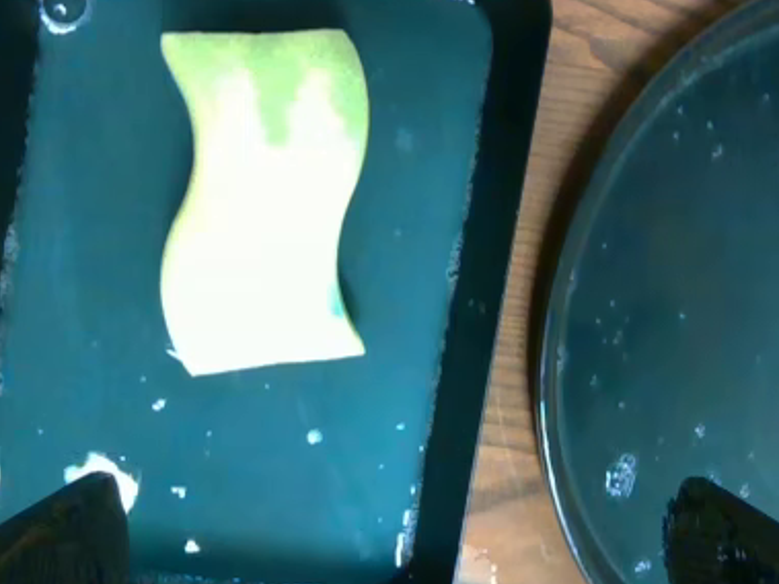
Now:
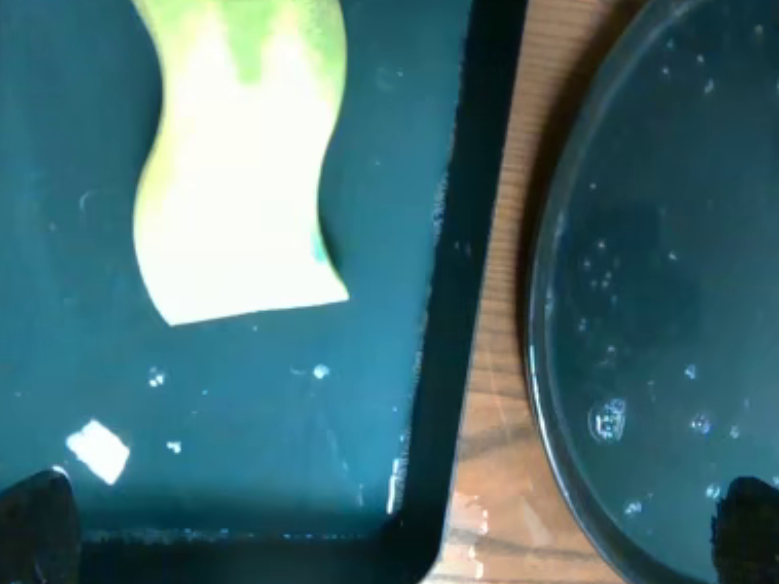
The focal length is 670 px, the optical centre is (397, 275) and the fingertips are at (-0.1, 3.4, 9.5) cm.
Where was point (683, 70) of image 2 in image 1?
[693, 136]
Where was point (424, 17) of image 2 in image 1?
[443, 83]
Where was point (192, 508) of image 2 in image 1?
[200, 554]
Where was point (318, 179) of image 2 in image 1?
[338, 237]
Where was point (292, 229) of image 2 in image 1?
[311, 285]
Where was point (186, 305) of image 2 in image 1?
[208, 353]
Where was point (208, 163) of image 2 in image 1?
[234, 221]
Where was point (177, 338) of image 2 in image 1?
[197, 386]
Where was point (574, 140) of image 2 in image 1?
[587, 200]
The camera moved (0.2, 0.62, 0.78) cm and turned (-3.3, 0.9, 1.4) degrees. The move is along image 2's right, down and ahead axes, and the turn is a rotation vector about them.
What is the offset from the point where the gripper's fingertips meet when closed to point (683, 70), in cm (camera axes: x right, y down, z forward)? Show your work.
Same point in image 1: (693, 136)
Lens distortion: small
Without the rotation = (693, 136) rotated by (3.3, -0.9, -1.4) degrees = (681, 89)
Parallax in y = 89 − 70 = 19 px
Pixels from centre = 89 − 275 = -186 px
Depth = (focal length × move down − pixels from centre × move ahead) ÷ parallax = (670 × 0.62 − (-186) × 0.78) ÷ 19 = (415.4 − (-145.08)) ÷ 19 = 560.48 ÷ 19 = 29.5 cm
Right of the camera = (x − centre x) × depth ÷ focal length = (683 − 397) × 29.5 ÷ 670 = 12.6 cm
Down from the camera = (y − centre y) × depth ÷ focal length = (70 − 275) × 29.5 ÷ 670 = -9.0 cm
Offset = (right, down, depth) − fingertips = (12.6, -9.0, 29.5) − (-0.1, 3.4, 9.5) = (12.7, -12.4, 20.0) cm
Would closing now pinch that exact spot? no
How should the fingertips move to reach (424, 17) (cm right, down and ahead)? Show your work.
Same point in image 1: (443, 83)
Lens distortion: small
Without the rotation = (443, 83) rotated by (3.3, -0.9, -1.4) degrees = (428, 40)
Parallax in y = 40 − 17 = 23 px
Pixels from centre = 40 − 275 = -235 px
Depth = (focal length × move down − pixels from centre × move ahead) ÷ parallax = (670 × 0.62 − (-235) × 0.78) ÷ 23 = (415.4 − (-183.3)) ÷ 23 = 598.7 ÷ 23 = 26.0 cm
Right of the camera = (x − centre x) × depth ÷ focal length = (424 − 397) × 26.0 ÷ 670 = 1.0 cm
Down from the camera = (y − centre y) × depth ÷ focal length = (17 − 275) × 26.0 ÷ 670 = -10.0 cm
Offset = (right, down, depth) − fingertips = (1.0, -10.0, 26.0) − (-0.1, 3.4, 9.5) = (1.1, -13.4, 16.5) cm
Would closing now pinch that exact spot? no
